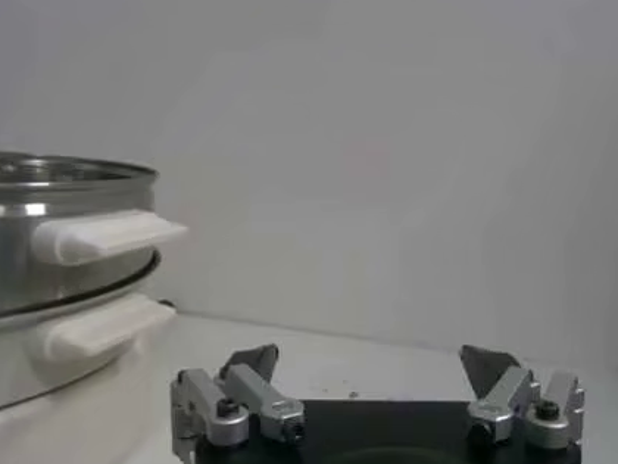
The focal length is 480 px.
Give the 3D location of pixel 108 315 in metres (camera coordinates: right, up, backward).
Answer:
(-0.127, -0.053, -0.316)

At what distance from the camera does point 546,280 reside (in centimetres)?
58.6

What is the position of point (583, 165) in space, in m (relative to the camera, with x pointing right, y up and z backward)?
(0.330, 0.080, -0.553)

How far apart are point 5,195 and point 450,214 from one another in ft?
1.564

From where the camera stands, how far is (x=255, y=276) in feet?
2.225

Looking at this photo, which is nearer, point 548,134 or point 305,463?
point 305,463

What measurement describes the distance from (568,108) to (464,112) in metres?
0.121

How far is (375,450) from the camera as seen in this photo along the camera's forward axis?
0.446ft

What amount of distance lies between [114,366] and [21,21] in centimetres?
57.6

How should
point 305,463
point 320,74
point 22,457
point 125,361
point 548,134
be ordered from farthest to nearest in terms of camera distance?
point 320,74
point 548,134
point 125,361
point 22,457
point 305,463

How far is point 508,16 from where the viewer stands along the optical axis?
54.8cm

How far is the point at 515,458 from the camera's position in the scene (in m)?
0.130

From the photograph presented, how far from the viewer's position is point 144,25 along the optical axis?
65.9 cm

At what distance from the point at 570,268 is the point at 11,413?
0.579 metres

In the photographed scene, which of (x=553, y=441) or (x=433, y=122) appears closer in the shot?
(x=553, y=441)

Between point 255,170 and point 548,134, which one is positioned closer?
point 548,134

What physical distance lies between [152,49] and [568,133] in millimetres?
543

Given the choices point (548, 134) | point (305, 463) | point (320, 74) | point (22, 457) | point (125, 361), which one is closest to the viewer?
point (305, 463)

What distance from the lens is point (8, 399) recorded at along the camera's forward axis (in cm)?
28.7

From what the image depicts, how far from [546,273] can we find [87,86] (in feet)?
2.179

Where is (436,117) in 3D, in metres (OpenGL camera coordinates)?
(0.158, 0.141, -0.586)

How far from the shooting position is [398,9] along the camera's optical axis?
578 millimetres

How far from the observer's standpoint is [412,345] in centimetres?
64.0
